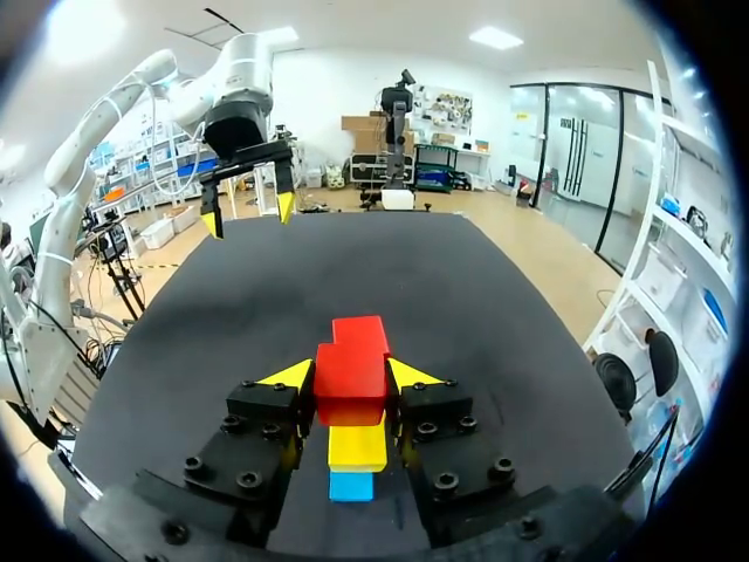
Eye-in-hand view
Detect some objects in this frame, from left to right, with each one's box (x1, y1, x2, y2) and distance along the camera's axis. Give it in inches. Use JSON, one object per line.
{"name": "white plastic bin", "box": [142, 218, 174, 249], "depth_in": 85.0}
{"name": "white plastic bin", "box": [172, 205, 199, 233], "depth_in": 98.7}
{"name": "yellow block", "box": [201, 212, 222, 239], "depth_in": 10.6}
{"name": "yellow block", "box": [277, 192, 294, 225], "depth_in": 11.2}
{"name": "white plastic bin", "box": [305, 169, 322, 187], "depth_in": 147.3}
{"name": "yellow block", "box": [328, 414, 387, 473], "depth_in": 4.0}
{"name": "cardboard box", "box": [342, 116, 410, 131], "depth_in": 134.2}
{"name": "cardboard box", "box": [353, 130, 414, 155], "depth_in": 135.7}
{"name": "yellow block", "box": [387, 358, 442, 392], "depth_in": 3.4}
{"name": "cardboard box", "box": [432, 133, 456, 146], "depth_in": 147.0}

